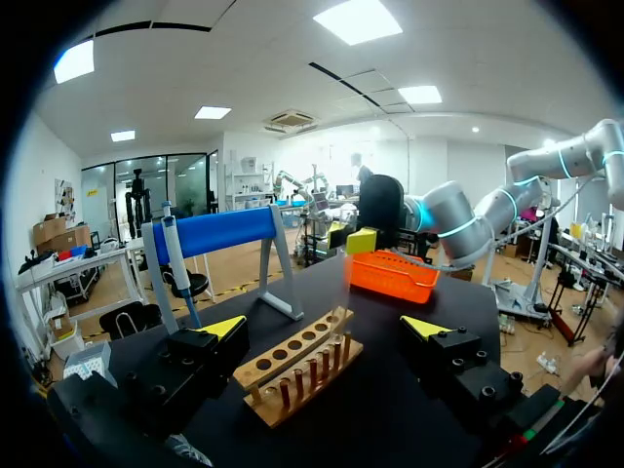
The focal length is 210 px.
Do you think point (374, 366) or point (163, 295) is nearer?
point (163, 295)

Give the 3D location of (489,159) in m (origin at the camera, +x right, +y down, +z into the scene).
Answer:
(3.941, -1.989, 3.355)

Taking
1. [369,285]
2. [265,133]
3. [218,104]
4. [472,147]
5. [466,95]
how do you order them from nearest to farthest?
1. [369,285]
2. [466,95]
3. [218,104]
4. [472,147]
5. [265,133]

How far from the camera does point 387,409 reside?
233mm

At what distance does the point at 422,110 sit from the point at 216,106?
3631mm

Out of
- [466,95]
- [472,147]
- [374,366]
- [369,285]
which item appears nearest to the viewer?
[374,366]

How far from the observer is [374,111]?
3284 millimetres

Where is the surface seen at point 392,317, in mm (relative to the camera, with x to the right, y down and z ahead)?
(179, 187, 484)

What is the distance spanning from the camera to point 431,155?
14.126ft

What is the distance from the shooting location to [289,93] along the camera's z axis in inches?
100.35

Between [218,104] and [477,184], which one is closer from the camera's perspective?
[218,104]

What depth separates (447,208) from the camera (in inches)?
13.94

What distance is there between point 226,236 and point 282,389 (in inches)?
11.10

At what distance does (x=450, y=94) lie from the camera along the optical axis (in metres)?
1.985

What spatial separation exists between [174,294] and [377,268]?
139.8 centimetres

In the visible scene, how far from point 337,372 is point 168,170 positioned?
611.4 centimetres

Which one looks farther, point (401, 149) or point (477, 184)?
point (401, 149)

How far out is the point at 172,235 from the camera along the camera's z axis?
260mm

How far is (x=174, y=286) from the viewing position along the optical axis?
112.0 centimetres

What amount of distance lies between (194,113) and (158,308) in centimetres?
339.8

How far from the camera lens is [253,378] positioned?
0.704ft

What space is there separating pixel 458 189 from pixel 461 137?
5.058 m

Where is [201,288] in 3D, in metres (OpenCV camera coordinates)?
(-0.872, 0.319, 1.293)
